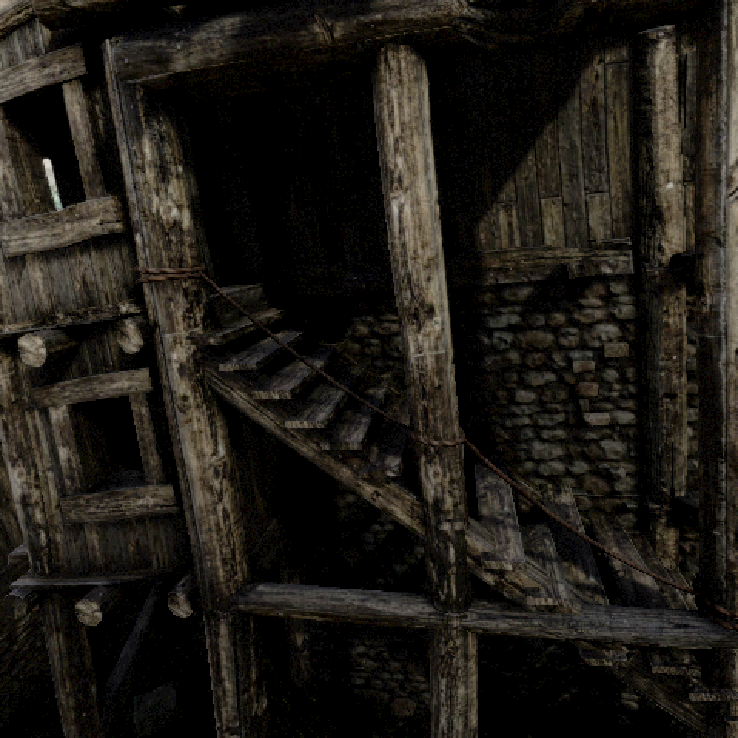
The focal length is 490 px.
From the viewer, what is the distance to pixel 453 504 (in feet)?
14.1

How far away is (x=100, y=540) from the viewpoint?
536cm

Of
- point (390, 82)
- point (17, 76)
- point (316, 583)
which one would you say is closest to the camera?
point (390, 82)

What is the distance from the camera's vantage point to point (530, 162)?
18.2 feet

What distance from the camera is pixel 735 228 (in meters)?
3.45

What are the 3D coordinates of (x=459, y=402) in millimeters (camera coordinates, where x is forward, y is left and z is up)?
(6326, -1154, -432)

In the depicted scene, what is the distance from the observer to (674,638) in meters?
4.21

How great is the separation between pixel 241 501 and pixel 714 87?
5308 mm

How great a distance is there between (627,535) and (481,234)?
3.99m

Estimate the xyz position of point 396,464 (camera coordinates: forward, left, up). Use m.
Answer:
(4.35, -0.24, -0.84)

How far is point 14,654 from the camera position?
8822mm

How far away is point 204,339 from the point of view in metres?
4.36

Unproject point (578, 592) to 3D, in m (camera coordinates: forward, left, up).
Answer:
(4.63, -1.93, -2.07)

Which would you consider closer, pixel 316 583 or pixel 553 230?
pixel 553 230

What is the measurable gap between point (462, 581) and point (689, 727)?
2.55 metres

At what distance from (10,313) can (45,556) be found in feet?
8.93

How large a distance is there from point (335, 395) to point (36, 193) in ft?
11.6

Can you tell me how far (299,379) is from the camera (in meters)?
4.64

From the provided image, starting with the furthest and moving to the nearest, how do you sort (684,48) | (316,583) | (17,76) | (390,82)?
(316,583) > (684,48) > (17,76) > (390,82)

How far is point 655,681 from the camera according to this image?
4.41 meters

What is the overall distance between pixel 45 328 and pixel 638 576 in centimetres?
652

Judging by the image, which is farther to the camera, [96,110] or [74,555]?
[74,555]

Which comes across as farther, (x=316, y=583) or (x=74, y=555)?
(x=316, y=583)
